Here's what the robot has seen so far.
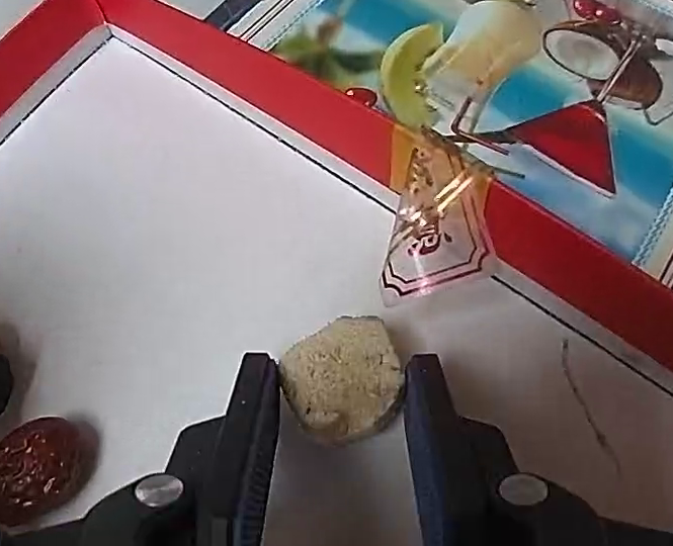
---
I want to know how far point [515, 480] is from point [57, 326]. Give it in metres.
0.12
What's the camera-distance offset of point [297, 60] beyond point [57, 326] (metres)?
0.03
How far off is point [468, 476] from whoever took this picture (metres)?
0.09
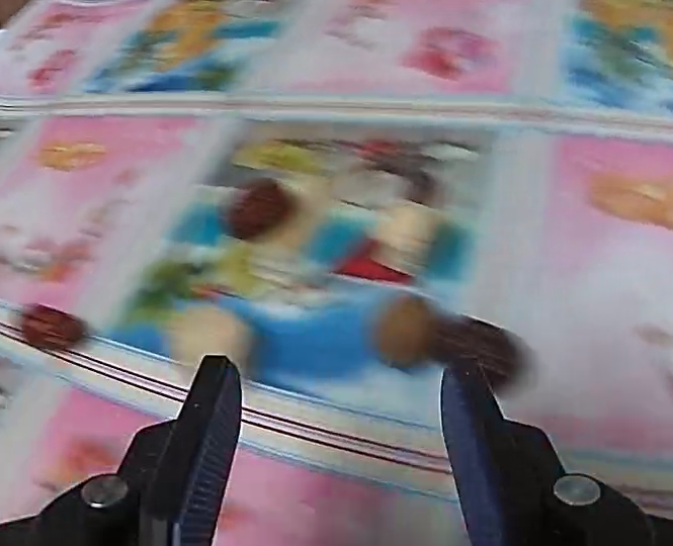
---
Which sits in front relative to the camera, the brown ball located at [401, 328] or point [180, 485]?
point [180, 485]
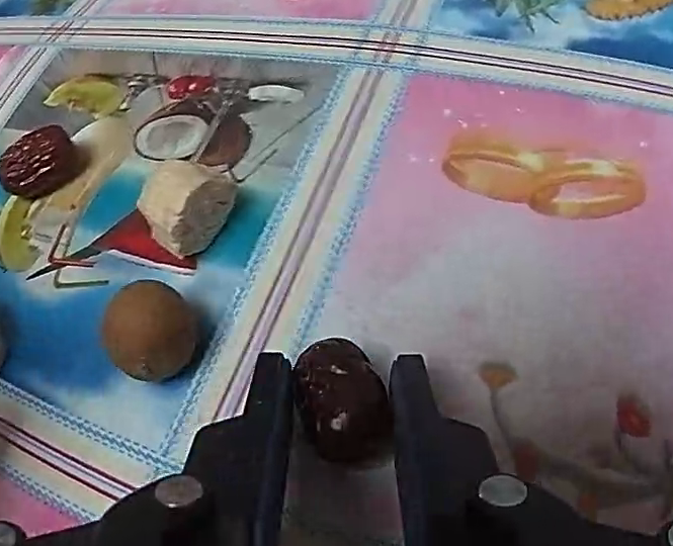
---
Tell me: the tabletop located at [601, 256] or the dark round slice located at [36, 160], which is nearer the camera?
tabletop
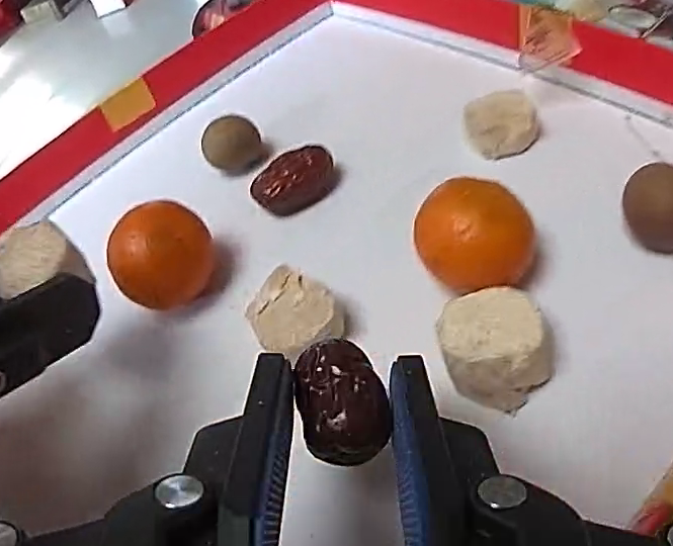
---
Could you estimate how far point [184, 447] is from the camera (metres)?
0.17
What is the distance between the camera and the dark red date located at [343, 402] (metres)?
0.12
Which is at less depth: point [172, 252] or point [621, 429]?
point [621, 429]
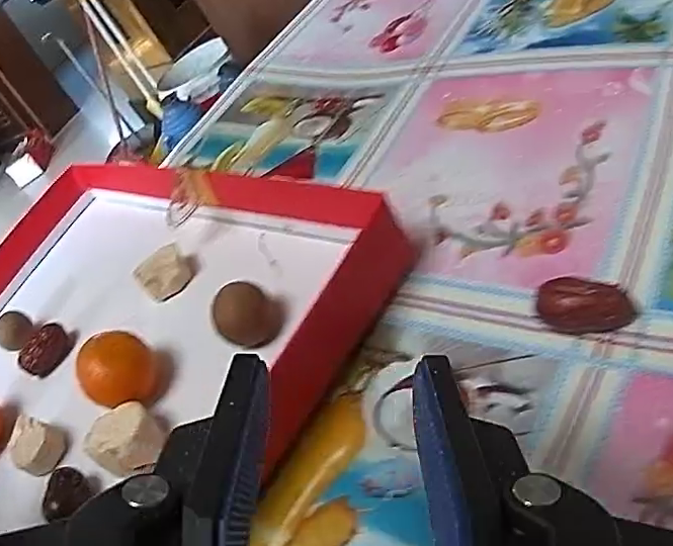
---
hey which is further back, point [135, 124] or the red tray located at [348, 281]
point [135, 124]
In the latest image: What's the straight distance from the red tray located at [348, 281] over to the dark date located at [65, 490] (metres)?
0.13
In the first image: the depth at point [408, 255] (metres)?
0.12
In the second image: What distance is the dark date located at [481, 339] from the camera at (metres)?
0.17
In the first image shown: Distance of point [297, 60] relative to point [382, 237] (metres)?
0.07
